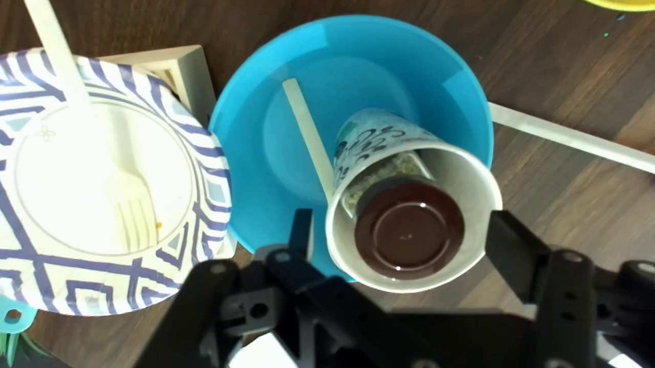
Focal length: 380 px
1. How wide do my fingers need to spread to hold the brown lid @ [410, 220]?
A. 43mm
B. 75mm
A.
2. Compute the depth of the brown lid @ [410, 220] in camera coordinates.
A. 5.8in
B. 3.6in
A.
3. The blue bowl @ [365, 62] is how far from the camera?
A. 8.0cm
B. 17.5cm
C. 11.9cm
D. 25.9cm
D.
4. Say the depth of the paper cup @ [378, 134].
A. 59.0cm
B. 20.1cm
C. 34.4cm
B.
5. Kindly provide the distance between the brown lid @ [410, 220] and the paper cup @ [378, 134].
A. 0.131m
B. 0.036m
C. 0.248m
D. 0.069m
D.
